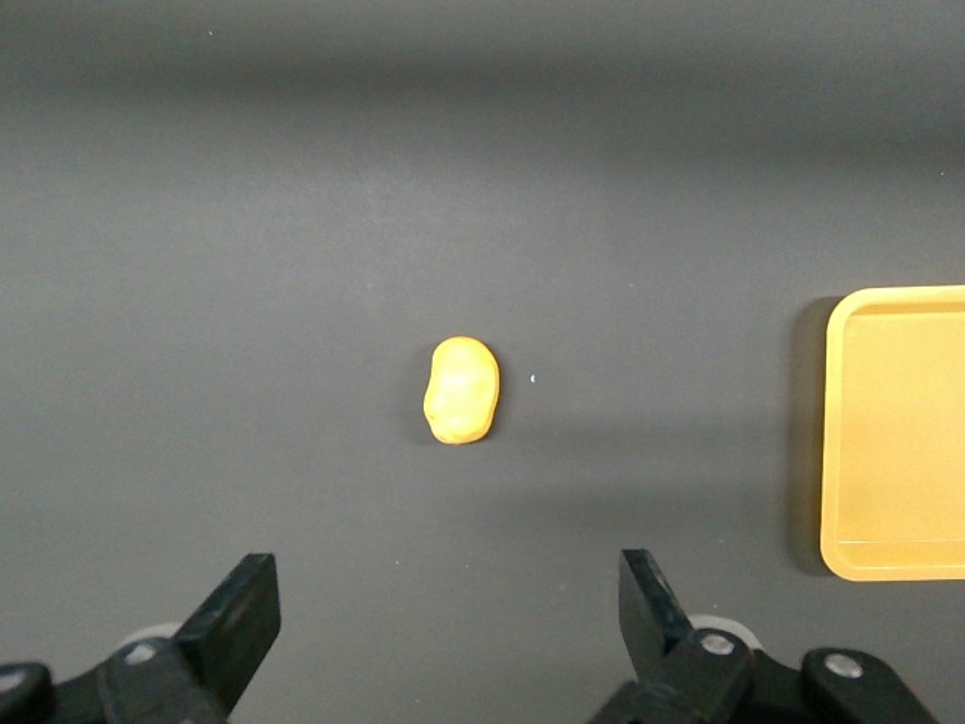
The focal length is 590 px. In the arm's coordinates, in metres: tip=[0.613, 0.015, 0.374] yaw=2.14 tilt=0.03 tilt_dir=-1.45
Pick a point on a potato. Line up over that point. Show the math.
Potato: at (460, 391)
Going straight down, the gripper lands at: (486, 412)
Gap right in the picture ≈ -0.020 m
Gap up in the picture ≈ 0.019 m
Picture right, in the arm's axes = (cos(yaw), sin(yaw)) = (cos(2.14), sin(2.14)) = (-0.539, 0.842)
Picture up, in the arm's axes = (-sin(yaw), cos(yaw)) = (-0.842, -0.539)
Move = gap right × picture right + gap up × picture up = -0.020 × (-0.539, 0.842) + 0.019 × (-0.842, -0.539) = (-0.005, -0.027) m
Target = tip + move = (0.613, 0.015) + (-0.005, -0.027) = (0.608, -0.012) m
Distance to move = √((-0.005)² + (-0.027)²) = 0.027 m
Lined up to begin with (within 0.02 m)? 0.027 ≥ 0.02, so no
